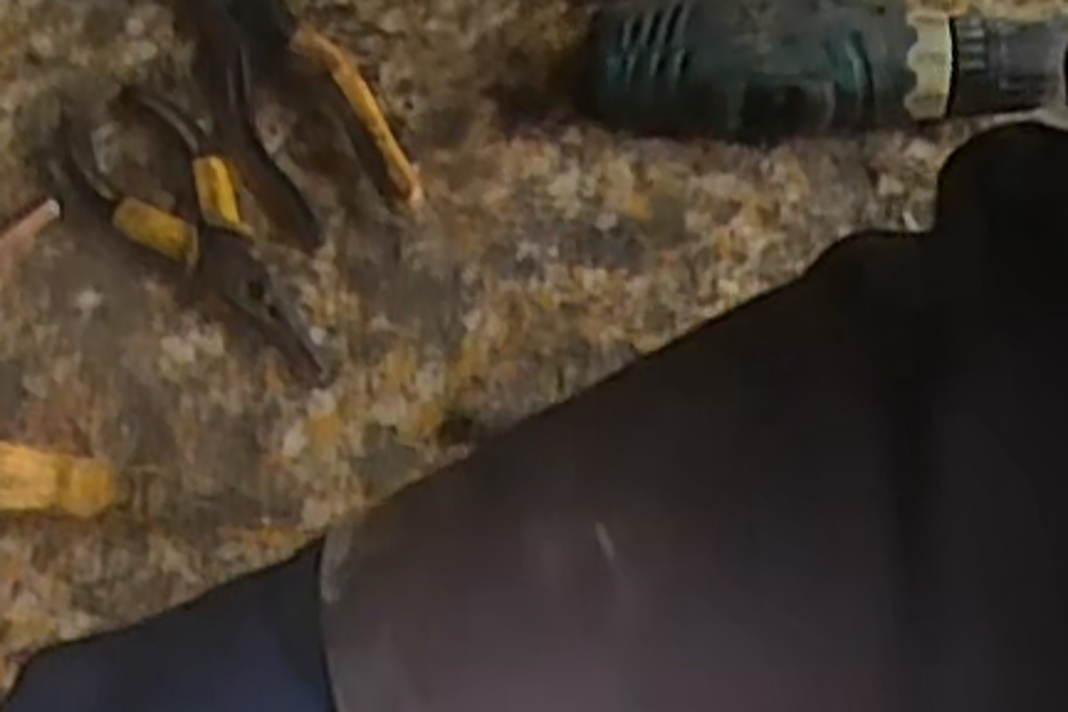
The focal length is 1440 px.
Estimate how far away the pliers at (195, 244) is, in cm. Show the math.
Opposite edges: (42, 157), (330, 369)
True size parallel to the image plane ~ 13.7 cm
Size in pixels = sqrt((330 - 42)**2 + (369 - 157)**2) = 358 px
Distance = focal length * true size / size in pixels = 1440 * 13.7 / 358 = 55.1 cm
